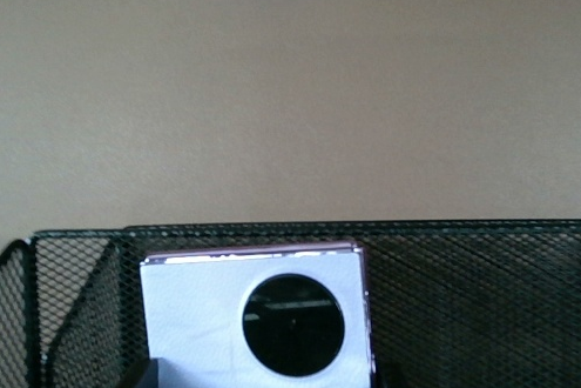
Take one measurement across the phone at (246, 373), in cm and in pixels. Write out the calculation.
Real size ~ 7.0 cm
Opposite edges: (159, 378), (373, 366)
Apparent size = sqrt((373 - 159)**2 + (378 - 366)**2) = 214 px
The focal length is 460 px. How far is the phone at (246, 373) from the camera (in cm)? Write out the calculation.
Distance from the camera = focal length * real size / apparent size = 460 * 7.0 / 214 = 15.0 cm
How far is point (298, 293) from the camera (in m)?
0.146
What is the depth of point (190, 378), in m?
0.148
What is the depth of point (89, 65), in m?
0.238
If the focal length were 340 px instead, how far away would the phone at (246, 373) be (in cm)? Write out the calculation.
Distance from the camera = focal length * real size / apparent size = 340 * 7.0 / 214 = 11.1 cm
